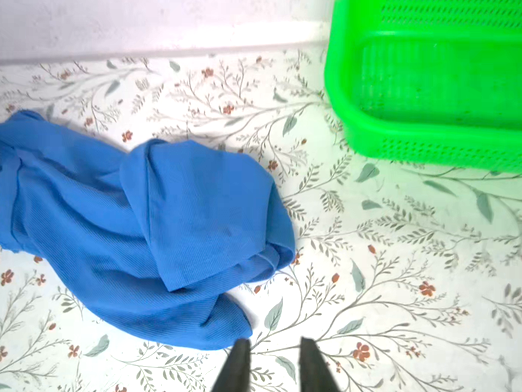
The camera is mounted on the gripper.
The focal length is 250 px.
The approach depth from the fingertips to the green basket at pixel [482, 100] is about 28 cm.
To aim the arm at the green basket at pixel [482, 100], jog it 27 cm to the right and 6 cm up.
